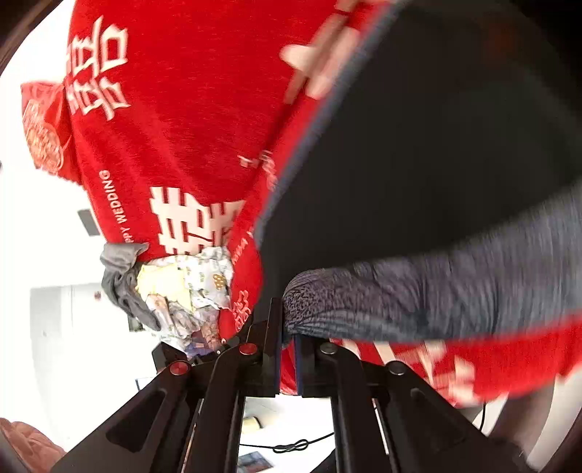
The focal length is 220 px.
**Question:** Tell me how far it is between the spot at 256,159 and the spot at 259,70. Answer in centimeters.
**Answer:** 19.2

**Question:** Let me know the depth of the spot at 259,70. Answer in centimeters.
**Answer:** 25.6

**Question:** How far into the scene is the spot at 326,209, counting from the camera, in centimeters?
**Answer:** 24.8

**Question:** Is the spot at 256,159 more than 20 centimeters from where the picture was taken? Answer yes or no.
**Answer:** Yes

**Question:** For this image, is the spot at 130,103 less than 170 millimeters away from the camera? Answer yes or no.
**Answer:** No

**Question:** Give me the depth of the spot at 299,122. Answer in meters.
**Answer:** 0.320

